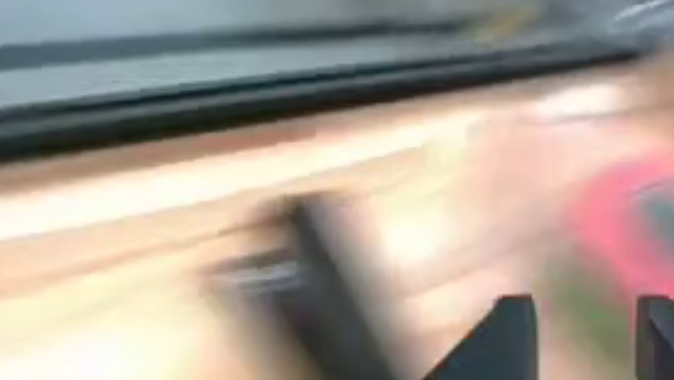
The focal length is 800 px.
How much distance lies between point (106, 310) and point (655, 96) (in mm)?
496

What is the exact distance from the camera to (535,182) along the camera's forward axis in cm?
51.1

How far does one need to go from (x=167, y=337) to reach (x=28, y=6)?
1885 millimetres

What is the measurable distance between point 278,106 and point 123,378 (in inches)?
8.07

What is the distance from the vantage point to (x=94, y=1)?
2.149 meters

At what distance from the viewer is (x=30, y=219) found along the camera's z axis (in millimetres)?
373

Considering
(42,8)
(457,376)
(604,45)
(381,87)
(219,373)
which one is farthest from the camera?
(42,8)

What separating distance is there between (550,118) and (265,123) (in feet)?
0.742

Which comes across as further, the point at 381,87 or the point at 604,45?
the point at 604,45

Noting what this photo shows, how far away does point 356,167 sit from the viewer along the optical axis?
464mm

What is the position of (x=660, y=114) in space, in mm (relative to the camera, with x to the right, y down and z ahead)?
(278, -66, 647)

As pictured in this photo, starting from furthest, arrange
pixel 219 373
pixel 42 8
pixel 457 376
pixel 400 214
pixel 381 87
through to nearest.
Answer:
pixel 42 8
pixel 381 87
pixel 400 214
pixel 219 373
pixel 457 376

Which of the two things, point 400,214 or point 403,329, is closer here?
point 403,329

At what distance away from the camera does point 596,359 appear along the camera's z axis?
0.413 m

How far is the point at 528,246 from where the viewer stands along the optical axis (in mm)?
463

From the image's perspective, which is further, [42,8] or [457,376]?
[42,8]

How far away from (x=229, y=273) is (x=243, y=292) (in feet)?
0.041

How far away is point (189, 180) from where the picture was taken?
1.363ft

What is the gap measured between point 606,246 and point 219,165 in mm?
208

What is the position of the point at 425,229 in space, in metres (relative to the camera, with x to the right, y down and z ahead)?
(0.050, 0.022, 0.444)

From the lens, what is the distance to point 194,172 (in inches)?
16.57

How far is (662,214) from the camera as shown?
0.437 metres

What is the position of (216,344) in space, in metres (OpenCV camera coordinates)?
(-0.048, 0.065, 0.353)
